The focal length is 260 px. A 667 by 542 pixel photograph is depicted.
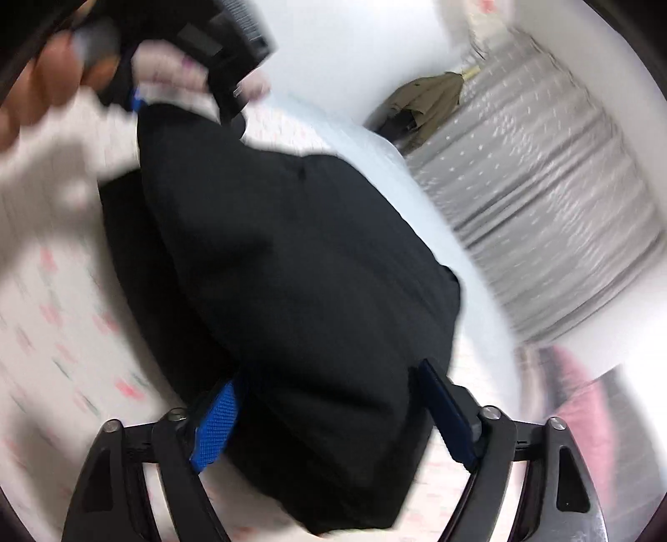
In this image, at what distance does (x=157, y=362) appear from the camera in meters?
0.103

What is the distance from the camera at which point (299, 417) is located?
86mm

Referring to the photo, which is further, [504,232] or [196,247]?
[504,232]

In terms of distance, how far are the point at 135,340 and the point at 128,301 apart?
0.022 metres

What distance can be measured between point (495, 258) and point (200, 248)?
2.430 metres

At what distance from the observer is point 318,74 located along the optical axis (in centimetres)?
120.5

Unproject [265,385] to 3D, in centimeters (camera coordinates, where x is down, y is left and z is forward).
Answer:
(3.6, 2.6, 9.2)

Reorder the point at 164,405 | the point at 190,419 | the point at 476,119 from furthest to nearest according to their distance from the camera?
the point at 476,119 → the point at 164,405 → the point at 190,419

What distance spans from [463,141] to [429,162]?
1.256 ft

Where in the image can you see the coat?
(292,271)

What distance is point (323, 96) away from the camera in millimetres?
1429

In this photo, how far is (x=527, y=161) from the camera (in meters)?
1.532

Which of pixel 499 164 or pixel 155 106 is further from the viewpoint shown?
pixel 499 164

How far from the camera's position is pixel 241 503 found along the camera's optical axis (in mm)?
94

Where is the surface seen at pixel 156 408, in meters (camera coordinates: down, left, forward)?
(0.056, 0.085, 0.092)

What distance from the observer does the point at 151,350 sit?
0.103m

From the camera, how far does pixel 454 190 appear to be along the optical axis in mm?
1986

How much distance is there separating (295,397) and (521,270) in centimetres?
247.5
